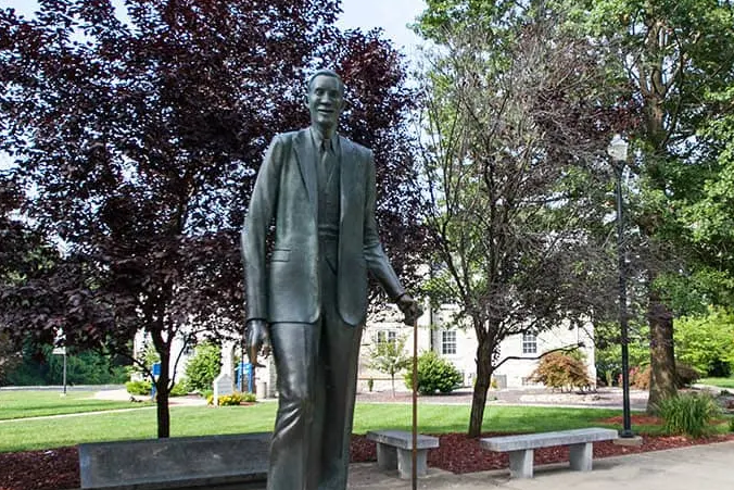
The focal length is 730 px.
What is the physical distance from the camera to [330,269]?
4236mm

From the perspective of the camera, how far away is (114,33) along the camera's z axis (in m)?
8.66

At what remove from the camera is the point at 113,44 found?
854 centimetres

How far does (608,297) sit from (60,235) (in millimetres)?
7161

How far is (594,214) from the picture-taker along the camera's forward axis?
1135cm

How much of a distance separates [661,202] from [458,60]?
5922 millimetres

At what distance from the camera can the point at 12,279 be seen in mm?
7697

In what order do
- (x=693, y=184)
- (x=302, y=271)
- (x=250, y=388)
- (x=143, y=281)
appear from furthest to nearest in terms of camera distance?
(x=250, y=388)
(x=693, y=184)
(x=143, y=281)
(x=302, y=271)

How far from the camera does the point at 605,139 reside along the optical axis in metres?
12.2

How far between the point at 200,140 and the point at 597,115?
7.05 meters

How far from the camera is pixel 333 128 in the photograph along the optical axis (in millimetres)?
4411

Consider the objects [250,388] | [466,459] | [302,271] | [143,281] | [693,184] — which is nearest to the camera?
[302,271]

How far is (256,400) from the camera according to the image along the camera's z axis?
2838 centimetres

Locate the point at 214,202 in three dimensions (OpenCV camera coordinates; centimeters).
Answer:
(-172, -48, 895)

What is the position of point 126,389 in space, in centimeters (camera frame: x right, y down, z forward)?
(-1115, 693, 3642)

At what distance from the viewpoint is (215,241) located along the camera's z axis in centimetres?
783

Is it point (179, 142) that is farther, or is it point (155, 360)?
point (155, 360)

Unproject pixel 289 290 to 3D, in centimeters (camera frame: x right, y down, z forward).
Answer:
(-40, 25, 408)

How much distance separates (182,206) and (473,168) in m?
4.14

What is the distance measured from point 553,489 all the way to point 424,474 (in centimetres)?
176

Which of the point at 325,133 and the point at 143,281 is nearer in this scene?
the point at 325,133

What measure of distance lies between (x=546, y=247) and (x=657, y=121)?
7.51m

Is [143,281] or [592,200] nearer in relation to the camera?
[143,281]
